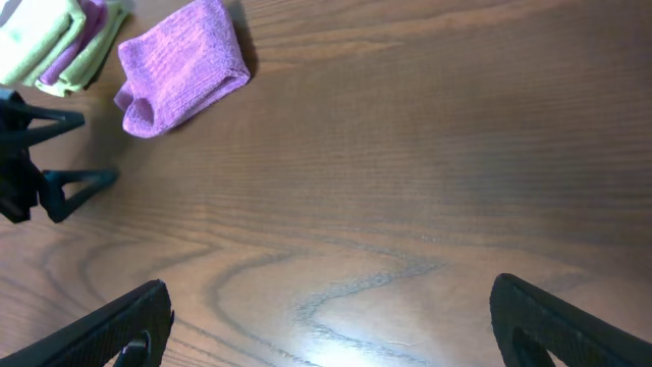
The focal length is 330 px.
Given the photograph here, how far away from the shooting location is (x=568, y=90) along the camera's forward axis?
0.703ft

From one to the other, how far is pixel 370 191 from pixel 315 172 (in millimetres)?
52

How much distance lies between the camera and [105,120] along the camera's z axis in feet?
1.48

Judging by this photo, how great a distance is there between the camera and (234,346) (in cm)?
27.3

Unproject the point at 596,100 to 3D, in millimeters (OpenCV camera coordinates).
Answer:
(173, -52, 206)

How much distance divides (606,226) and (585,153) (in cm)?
4.5

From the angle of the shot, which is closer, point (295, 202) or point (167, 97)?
point (295, 202)

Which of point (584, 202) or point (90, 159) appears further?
point (90, 159)

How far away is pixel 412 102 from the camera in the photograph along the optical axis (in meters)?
0.26

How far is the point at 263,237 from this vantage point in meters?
0.29

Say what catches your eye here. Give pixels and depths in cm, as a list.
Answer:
- cloth [183,66]: 34.4 cm

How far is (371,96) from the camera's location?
27.8cm

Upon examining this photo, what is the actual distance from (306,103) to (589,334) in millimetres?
273

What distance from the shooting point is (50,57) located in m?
0.46

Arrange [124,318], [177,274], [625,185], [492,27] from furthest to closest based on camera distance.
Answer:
[177,274] > [492,27] > [625,185] > [124,318]

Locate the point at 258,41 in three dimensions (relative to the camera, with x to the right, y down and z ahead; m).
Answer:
(-0.070, -0.152, 0.357)

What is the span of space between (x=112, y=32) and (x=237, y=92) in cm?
29.6

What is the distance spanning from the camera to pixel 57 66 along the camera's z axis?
45.8 cm
